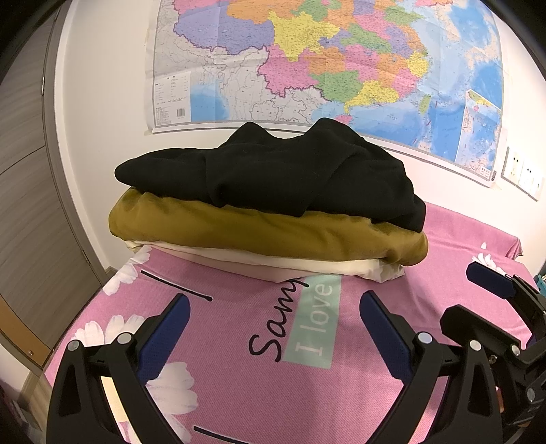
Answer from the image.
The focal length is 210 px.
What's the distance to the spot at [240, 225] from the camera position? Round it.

I'd say 23 centimeters.

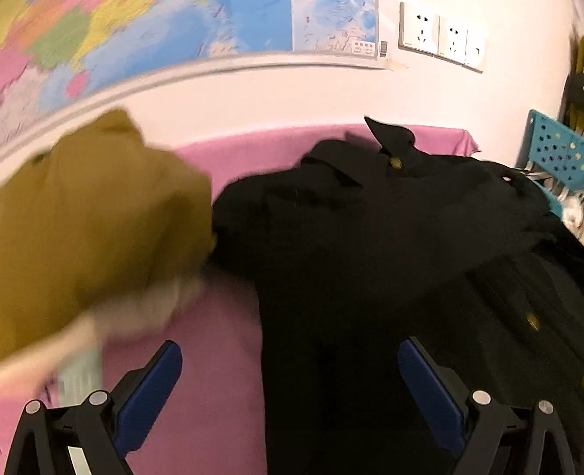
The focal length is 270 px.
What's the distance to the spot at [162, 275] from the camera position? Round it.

I'd say 14 centimeters.

